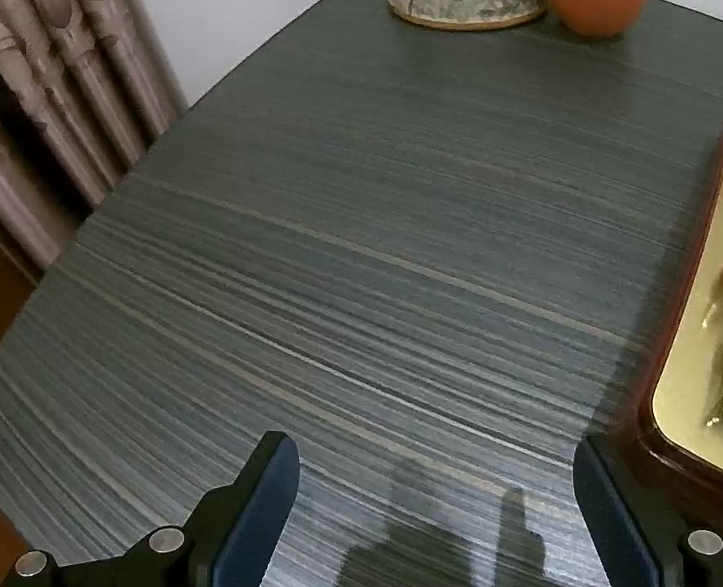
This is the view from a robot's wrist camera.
Locate a dark table and estimate the distance from the camera (cm). -> <350, 246>, 23.6cm
